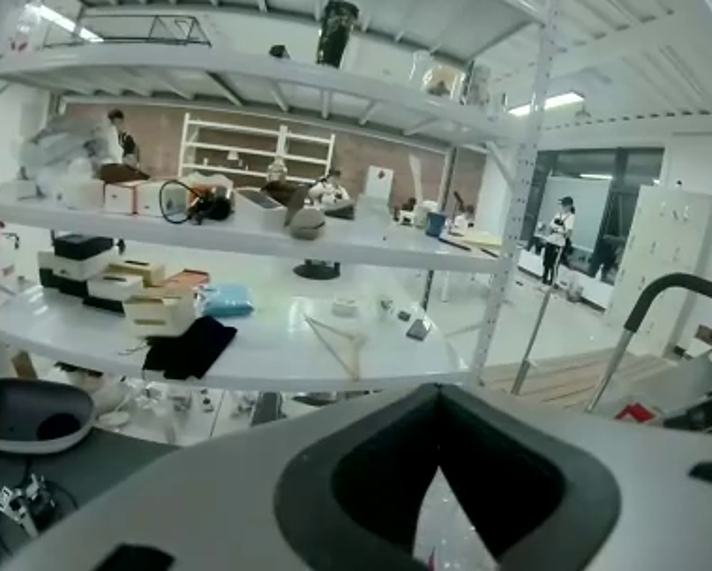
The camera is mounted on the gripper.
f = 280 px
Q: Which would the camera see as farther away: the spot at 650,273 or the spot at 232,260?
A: the spot at 232,260
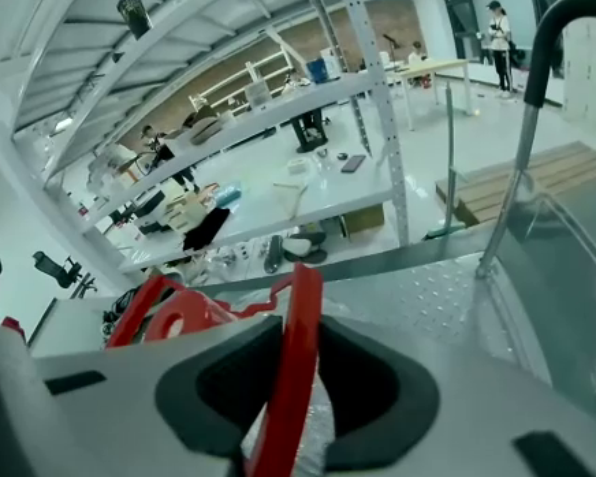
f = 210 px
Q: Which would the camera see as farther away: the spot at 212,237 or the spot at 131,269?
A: the spot at 131,269
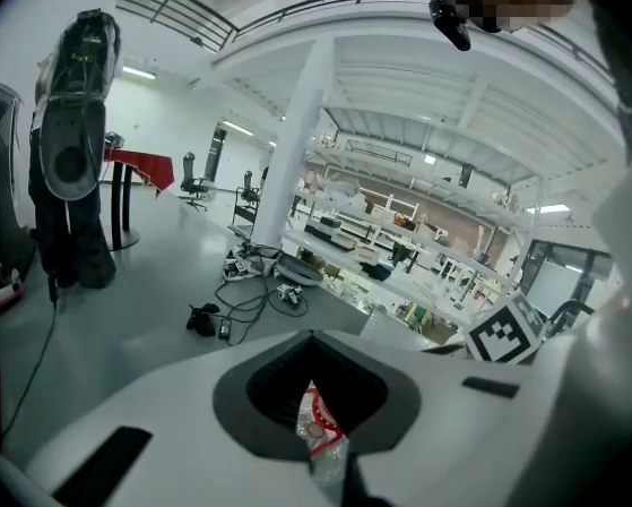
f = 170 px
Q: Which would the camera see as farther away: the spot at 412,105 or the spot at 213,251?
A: the spot at 412,105
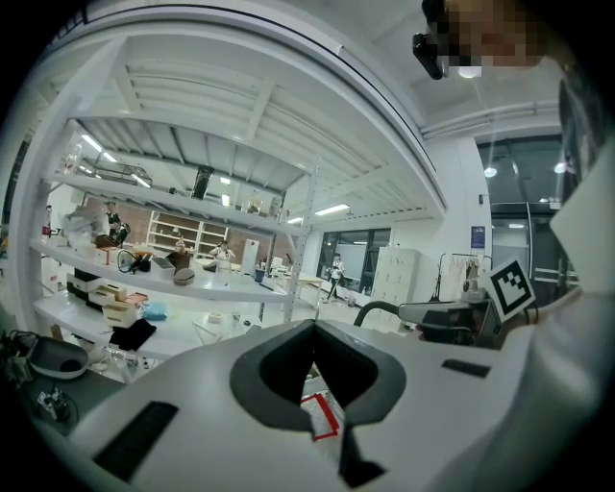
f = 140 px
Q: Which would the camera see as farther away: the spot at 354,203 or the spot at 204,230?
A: the spot at 204,230
